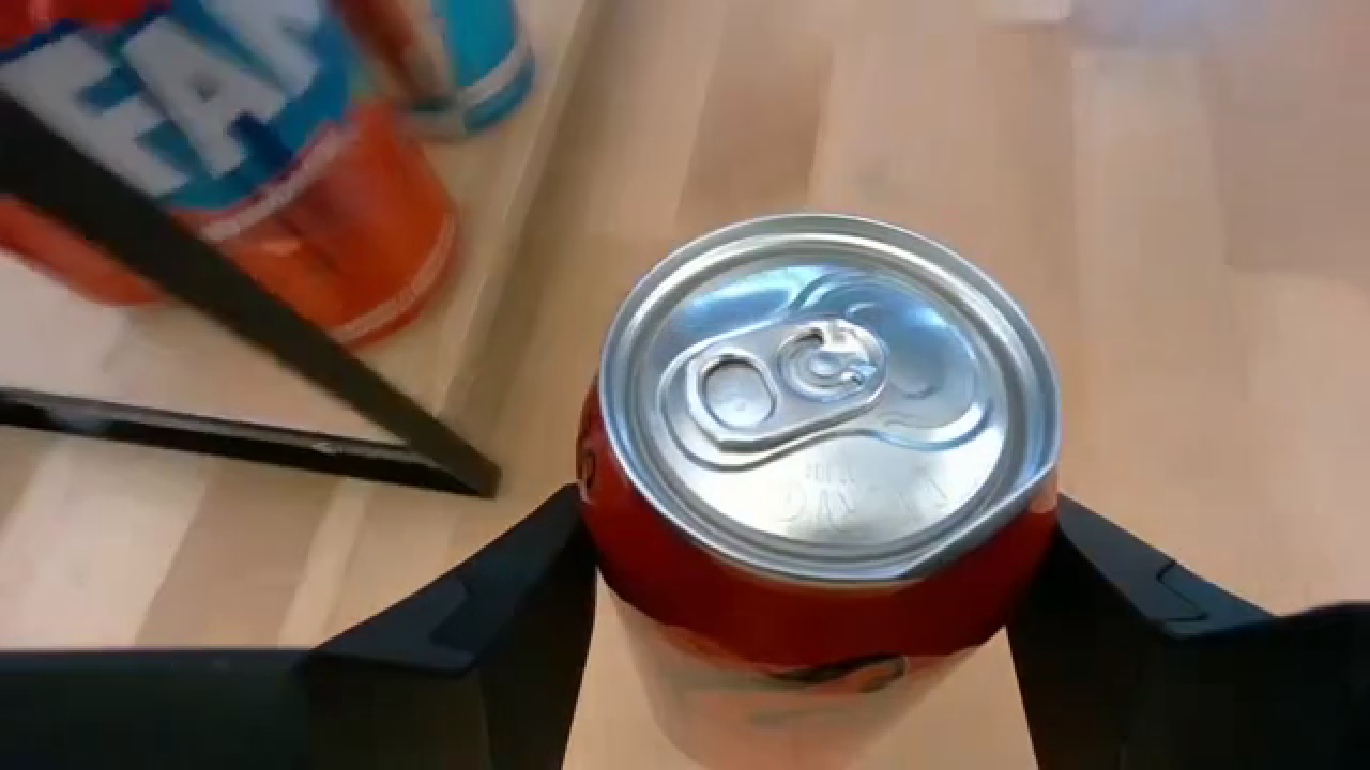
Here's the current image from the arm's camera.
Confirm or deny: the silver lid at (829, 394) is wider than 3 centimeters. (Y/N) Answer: Y.
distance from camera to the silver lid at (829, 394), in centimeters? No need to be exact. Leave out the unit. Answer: 8
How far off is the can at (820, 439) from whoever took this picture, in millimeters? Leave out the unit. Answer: 79
